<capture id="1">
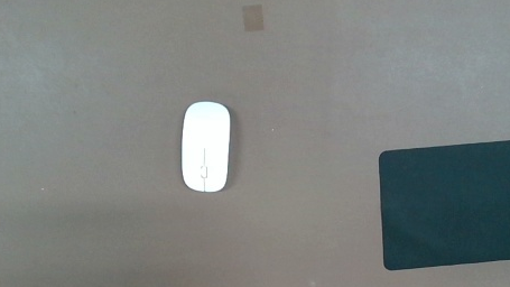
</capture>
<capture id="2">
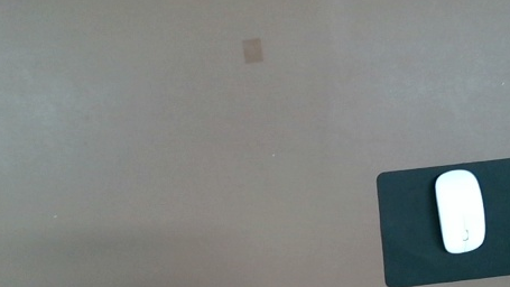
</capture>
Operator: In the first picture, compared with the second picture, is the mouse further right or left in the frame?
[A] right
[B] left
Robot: [B]
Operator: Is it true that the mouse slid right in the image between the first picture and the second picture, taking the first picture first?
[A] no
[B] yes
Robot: [B]
